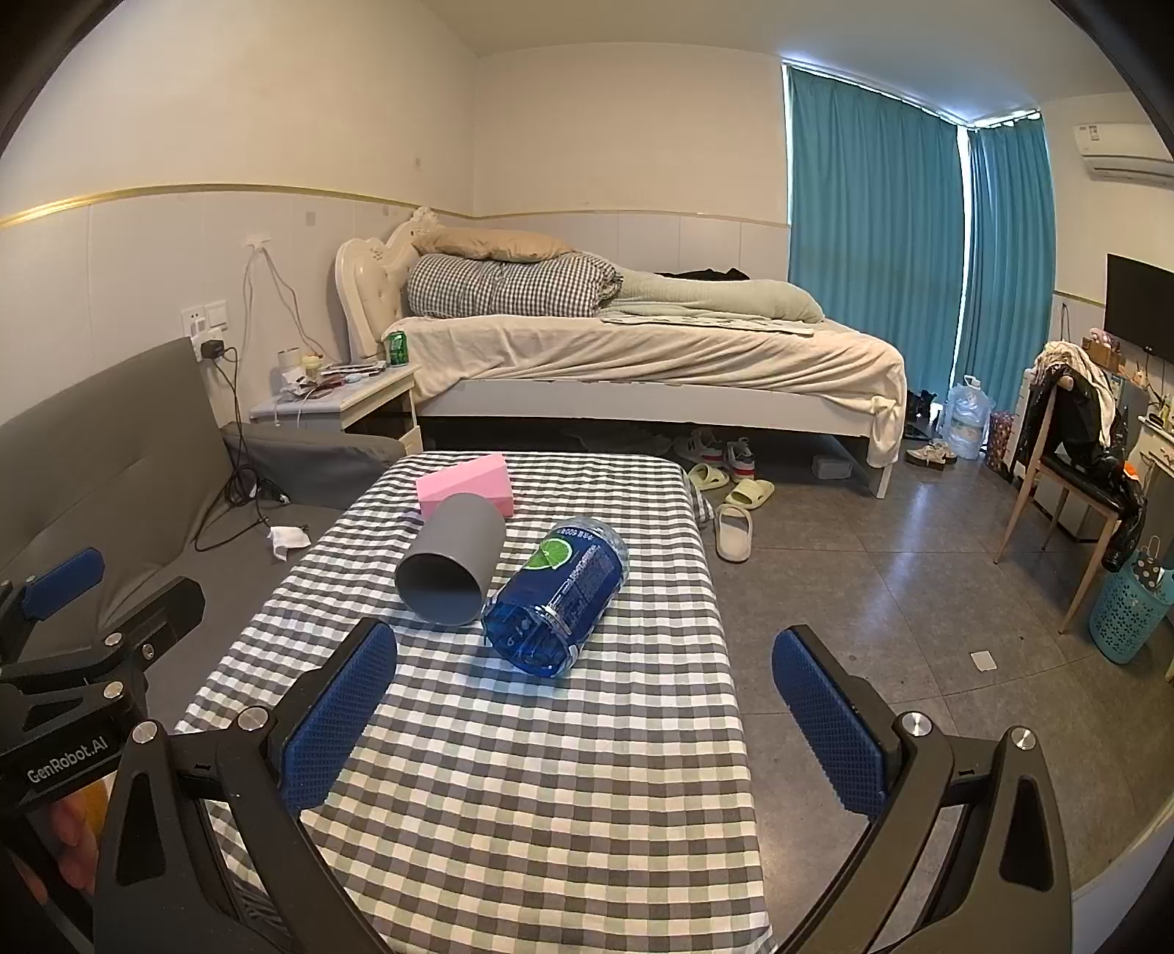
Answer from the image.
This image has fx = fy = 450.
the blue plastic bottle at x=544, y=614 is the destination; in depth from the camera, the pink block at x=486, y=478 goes closer
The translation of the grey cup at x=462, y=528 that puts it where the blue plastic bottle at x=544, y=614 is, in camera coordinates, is 7.0 cm to the right, 4.5 cm down and 7.7 cm back.
